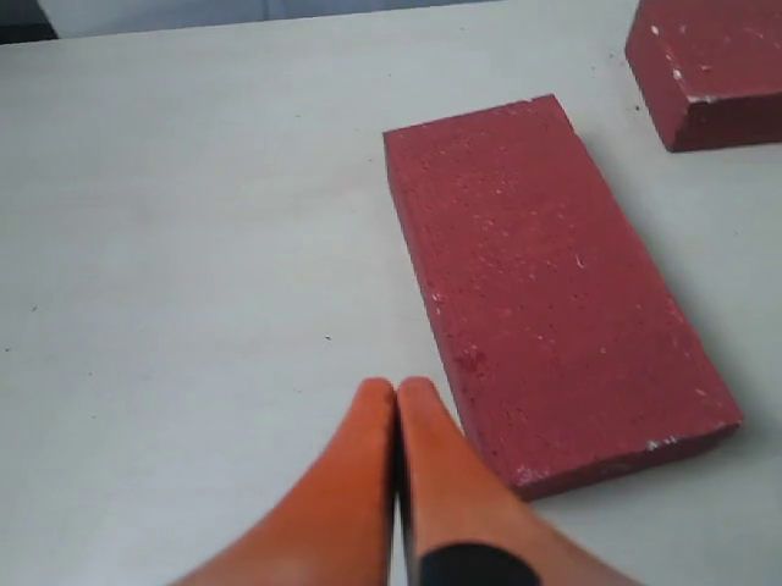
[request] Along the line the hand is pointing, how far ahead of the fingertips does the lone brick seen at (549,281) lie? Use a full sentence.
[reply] The approach-axis offset between the TCP and the lone brick seen at (549,281) is 0.201 meters.
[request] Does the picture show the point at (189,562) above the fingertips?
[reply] No.
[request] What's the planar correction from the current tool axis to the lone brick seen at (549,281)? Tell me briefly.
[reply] It's 0.085 meters right and 0.050 meters down.
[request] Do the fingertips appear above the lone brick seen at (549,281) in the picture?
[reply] No.
